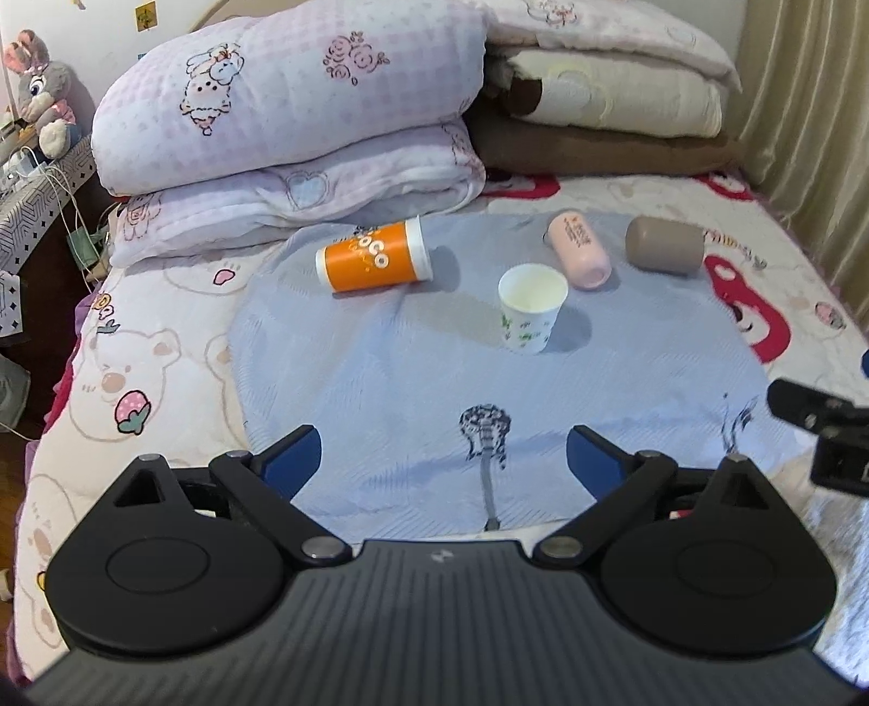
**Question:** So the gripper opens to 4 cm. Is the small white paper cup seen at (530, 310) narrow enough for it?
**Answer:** no

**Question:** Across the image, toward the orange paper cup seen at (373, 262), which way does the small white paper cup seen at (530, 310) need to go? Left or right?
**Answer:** left

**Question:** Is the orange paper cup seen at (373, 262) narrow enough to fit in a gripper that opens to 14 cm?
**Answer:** yes

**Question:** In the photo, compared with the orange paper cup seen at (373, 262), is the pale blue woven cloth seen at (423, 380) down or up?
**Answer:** down

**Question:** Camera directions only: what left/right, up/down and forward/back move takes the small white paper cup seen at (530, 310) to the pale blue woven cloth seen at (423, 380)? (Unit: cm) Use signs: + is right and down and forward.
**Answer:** (-10.4, 7.1, 4.1)

